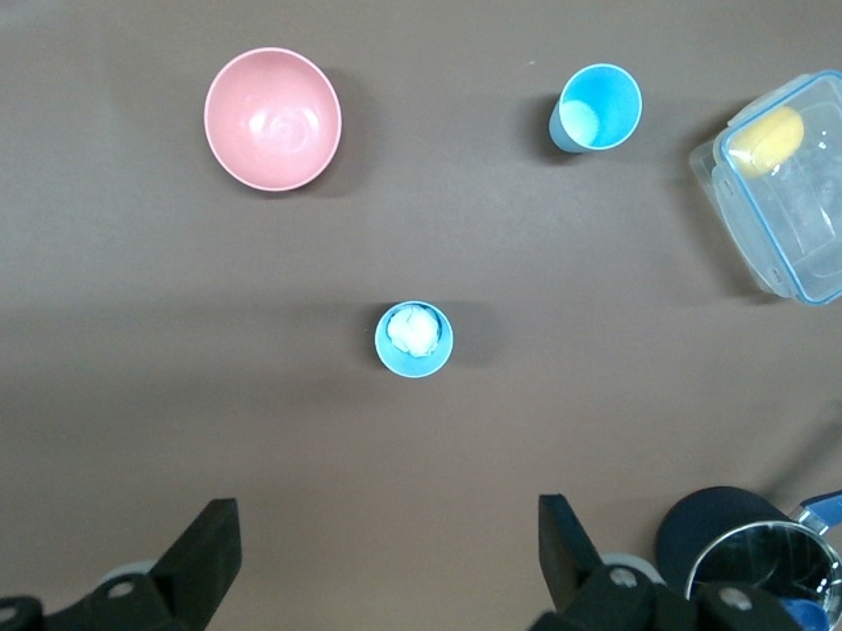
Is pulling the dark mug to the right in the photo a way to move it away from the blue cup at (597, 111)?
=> Yes.
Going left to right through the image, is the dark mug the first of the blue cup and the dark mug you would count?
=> No.
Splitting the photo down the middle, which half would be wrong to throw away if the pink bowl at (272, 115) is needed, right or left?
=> Left.
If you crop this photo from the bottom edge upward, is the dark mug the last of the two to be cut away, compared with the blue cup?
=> No.
